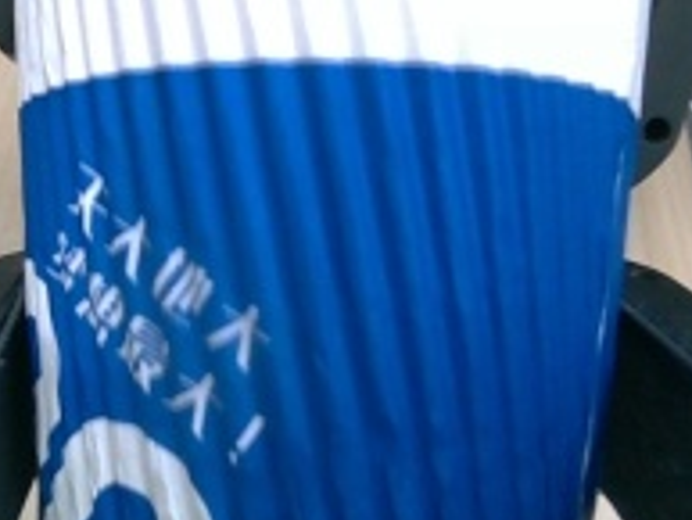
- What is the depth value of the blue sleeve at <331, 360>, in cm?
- approx. 5.8cm
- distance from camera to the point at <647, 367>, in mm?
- approx. 81mm
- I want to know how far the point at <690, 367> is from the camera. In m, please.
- approx. 0.075m
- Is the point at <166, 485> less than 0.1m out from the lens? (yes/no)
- yes
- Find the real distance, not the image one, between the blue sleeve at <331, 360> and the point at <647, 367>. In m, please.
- approx. 0.038m
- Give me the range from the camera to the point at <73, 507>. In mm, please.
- approx. 66mm
